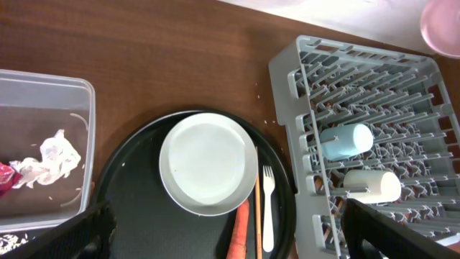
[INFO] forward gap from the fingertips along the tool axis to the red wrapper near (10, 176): 188 mm.
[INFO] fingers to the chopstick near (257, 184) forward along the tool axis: 296 mm.
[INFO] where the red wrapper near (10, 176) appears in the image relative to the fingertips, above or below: Above.
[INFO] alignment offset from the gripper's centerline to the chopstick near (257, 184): Right by 54 mm, down by 227 mm.
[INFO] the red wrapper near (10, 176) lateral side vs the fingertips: Left.
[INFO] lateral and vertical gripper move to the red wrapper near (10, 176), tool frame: Left by 305 mm, down by 127 mm.
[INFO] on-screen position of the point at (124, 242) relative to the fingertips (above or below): Below.
